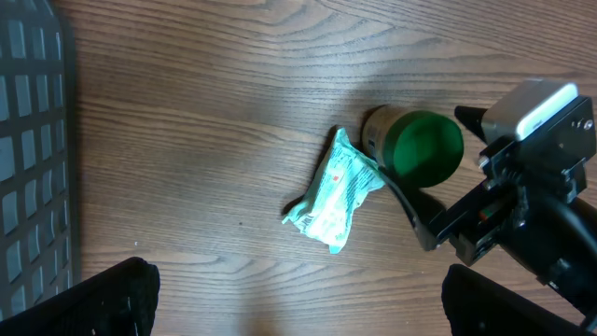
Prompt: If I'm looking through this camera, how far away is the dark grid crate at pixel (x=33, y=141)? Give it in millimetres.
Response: 210

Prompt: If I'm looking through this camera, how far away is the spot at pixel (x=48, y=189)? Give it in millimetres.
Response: 237

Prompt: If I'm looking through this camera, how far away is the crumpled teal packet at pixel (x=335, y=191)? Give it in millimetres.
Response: 319

